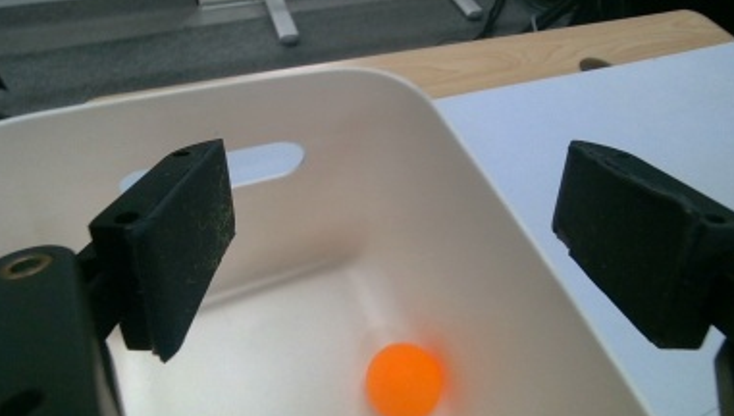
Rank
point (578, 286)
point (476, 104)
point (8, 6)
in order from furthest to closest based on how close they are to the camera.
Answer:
1. point (8, 6)
2. point (476, 104)
3. point (578, 286)

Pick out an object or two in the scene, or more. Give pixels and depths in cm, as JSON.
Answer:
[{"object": "bin", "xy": [498, 287], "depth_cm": 15.8}, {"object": "orange ball", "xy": [403, 382], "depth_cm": 23.1}]

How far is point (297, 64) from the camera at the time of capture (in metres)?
1.488

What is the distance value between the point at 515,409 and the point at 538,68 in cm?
42.3

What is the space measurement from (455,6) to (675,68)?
5.067 feet

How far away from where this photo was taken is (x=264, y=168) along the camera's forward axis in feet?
1.050

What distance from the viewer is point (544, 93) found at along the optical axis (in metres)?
0.422

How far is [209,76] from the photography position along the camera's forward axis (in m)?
1.399

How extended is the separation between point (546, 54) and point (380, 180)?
15.29 inches

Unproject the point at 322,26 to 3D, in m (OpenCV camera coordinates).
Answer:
(-0.176, -0.723, 1.642)

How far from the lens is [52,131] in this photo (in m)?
0.149

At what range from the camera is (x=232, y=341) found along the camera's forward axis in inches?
9.71

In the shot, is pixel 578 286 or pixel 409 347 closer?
pixel 409 347

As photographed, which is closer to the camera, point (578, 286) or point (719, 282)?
point (719, 282)

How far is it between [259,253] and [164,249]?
182mm

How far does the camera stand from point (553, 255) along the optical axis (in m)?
0.311

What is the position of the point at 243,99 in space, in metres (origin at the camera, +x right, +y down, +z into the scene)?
(-0.051, -0.045, 0.172)

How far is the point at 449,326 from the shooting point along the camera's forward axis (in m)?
0.202
